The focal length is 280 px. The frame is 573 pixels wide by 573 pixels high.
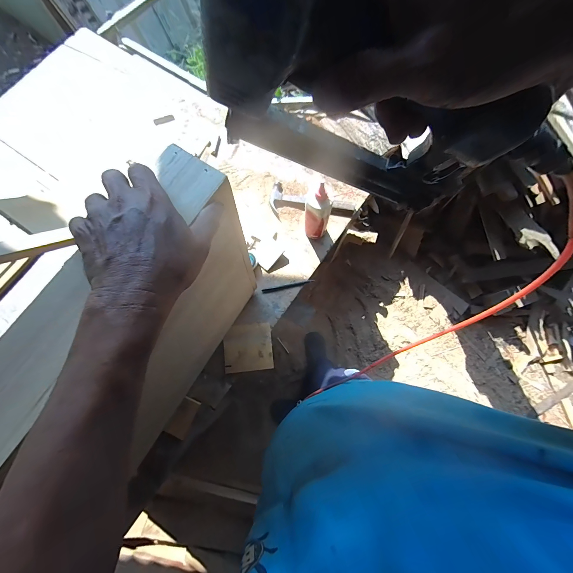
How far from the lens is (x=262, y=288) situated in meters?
0.783

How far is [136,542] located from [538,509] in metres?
1.358

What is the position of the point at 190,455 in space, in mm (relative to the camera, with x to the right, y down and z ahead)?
(-362, 639, 1040)

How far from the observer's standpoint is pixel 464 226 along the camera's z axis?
1282mm

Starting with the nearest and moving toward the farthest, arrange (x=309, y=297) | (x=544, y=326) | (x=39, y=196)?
(x=39, y=196), (x=309, y=297), (x=544, y=326)

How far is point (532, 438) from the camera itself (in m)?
0.206

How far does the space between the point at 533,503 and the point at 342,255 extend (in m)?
1.233

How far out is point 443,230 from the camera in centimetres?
133.3

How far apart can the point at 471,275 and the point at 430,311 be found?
0.257 meters

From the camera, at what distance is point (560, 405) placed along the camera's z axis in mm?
1430

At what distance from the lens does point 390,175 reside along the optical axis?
0.807 ft

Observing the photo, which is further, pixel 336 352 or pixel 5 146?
pixel 336 352

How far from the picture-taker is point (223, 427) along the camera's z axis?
3.607 ft

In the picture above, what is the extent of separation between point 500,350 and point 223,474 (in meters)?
1.480

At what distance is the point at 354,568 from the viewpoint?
7.61 inches

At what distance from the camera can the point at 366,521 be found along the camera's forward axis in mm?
217

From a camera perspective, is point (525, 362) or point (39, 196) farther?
point (525, 362)

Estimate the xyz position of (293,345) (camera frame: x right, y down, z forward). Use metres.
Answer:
(0.030, 0.257, 1.205)

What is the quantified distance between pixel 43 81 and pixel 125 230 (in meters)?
1.310

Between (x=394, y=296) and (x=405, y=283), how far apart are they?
0.275ft

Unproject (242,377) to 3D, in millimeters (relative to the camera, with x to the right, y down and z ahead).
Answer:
(-181, 376, 1145)

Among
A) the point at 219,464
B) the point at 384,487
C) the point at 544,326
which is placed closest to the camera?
the point at 384,487

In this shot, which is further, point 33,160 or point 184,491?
point 184,491
